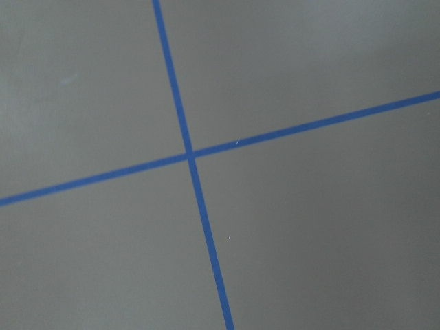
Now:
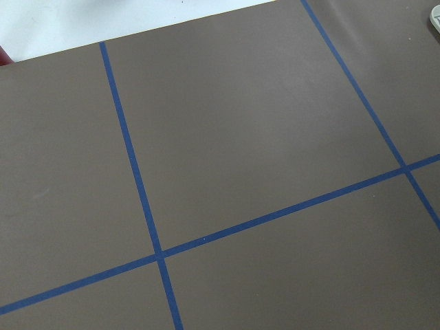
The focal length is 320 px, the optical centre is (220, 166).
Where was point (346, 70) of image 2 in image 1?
out of view
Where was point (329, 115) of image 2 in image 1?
[397, 13]
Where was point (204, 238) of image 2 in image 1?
[237, 142]
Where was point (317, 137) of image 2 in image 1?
[378, 39]
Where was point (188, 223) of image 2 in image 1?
[222, 124]
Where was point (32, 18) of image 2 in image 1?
out of view
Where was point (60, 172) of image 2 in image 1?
[88, 58]
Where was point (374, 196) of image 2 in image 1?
[430, 114]
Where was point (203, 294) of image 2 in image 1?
[232, 197]
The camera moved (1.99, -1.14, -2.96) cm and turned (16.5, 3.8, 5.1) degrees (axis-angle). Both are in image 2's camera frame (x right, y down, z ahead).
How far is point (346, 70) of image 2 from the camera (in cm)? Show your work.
Match in image 1: out of view, so can't triangulate
Estimated depth ~ 57.3 cm
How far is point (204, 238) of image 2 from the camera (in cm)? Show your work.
Match in image 1: (237, 142)
Lens distortion: small
With the camera's turn undone = (237, 142) rotated by (-16.5, -3.8, -5.1) degrees = (218, 235)
Parallax in x = 218 - 204 = 14 px
Pixels from centre = 218 - 220 = -2 px
Depth = (focal length * move right - pixels from centre * move ahead) / parallax = (320 * 1.99 - (-2) * (-2.96)) / 14 = (636.8 - 5.92) / 14 = 630.88 / 14 = 45.1 cm
